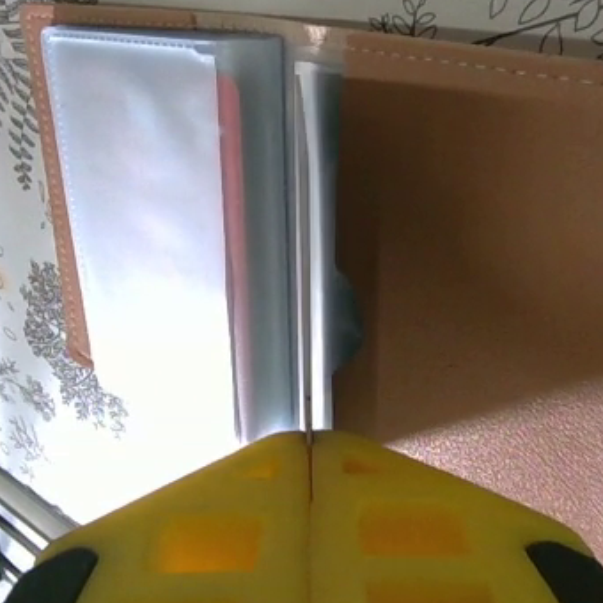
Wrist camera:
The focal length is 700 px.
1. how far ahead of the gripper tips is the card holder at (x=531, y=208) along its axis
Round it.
2 cm
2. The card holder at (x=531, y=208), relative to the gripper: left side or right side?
Right
